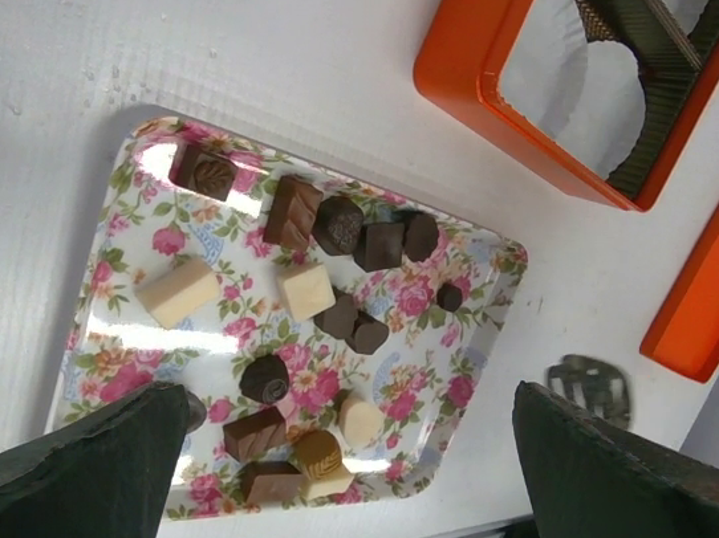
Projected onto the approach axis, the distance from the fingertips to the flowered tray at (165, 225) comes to 13 centimeters.
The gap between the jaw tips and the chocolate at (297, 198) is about 17 centimeters.
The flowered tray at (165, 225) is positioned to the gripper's left.
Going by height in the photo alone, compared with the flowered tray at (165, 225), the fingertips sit lower.
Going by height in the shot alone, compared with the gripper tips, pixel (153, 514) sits lower.
